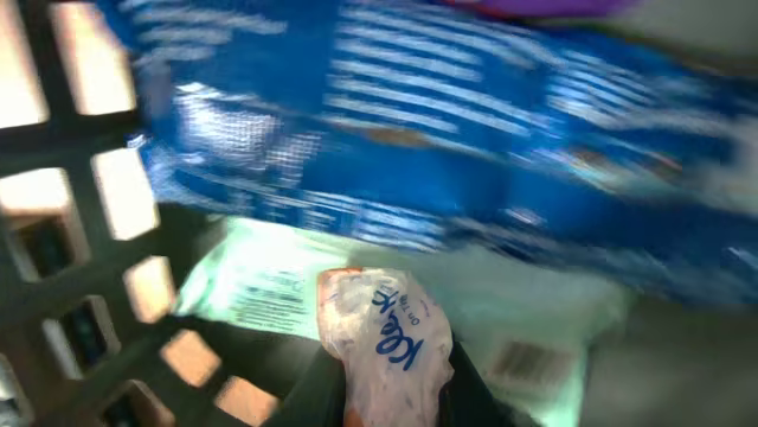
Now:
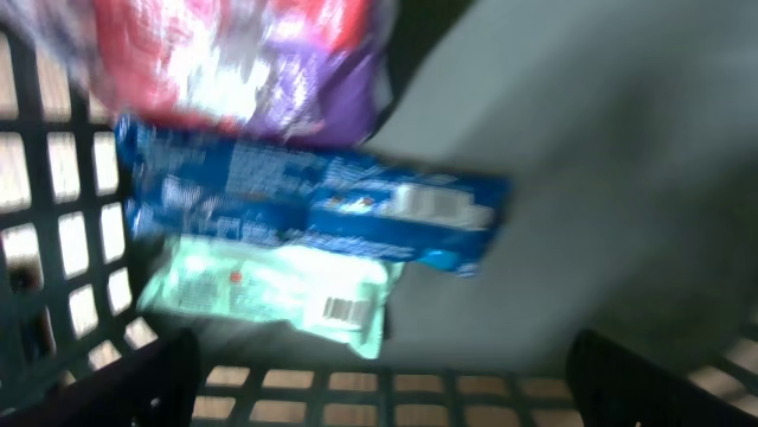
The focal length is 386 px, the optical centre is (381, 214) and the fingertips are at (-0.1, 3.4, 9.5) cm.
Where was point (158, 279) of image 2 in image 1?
[204, 271]
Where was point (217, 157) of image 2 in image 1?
[308, 34]
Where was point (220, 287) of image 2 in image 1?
[308, 303]
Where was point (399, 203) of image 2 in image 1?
[752, 174]
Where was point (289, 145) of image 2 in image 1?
[479, 13]
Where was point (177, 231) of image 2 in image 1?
[222, 210]
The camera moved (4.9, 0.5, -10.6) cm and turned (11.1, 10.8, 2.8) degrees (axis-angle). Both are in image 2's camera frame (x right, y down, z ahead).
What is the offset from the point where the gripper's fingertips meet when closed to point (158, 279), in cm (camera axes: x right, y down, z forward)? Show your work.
Same point in image 1: (204, 271)
Lens distortion: small
Corrected for the turn = (204, 271) rotated by (-11.1, -10.8, -2.8) degrees = (98, 375)
Parallax in y = 375 - 279 = 96 px
Pixels from centre = 375 - 214 = 161 px
Depth = (focal length · move down - pixels from centre · move ahead) / parallax = (386 · 0.5 - 161 · (-10.6)) / 96 = (193 - (-1706.6)) / 96 = 1899.6 / 96 = 19.8 cm
Right of the camera ≈ -11.6 cm
Down from the camera ≈ 3.4 cm
Offset = (right, down, depth) - fingertips = (-11.6, 3.4, 19.8) - (-0.1, 3.4, 9.5) = (-11.5, 0.0, 10.3) cm
Between the fingers? no
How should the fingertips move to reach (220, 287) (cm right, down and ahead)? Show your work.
Same point in image 1: (308, 303)
Lens distortion: small
Corrected for the turn = (308, 303) rotated by (-11.1, -10.8, -2.8) degrees = (228, 401)
Parallax in y = 401 - 287 = 114 px
Pixels from centre = 401 - 214 = 187 px
Depth = (focal length · move down - pixels from centre · move ahead) / parallax = (386 · 0.5 - 187 · (-10.6)) / 114 = (193 - (-1982.2)) / 114 = 2175.2 / 114 = 19.1 cm
Right of the camera = (x - centre x) · depth / focal length = (220 - 381) · 19.1 / 386 = -8.0 cm
Down from the camera = (y - centre y) · depth / focal length = (287 - 214) · 19.1 / 386 = 3.6 cm
Offset = (right, down, depth) - fingertips = (-8.0, 3.6, 19.1) - (-0.1, 3.4, 9.5) = (-7.9, 0.2, 9.6) cm
Between the fingers? no
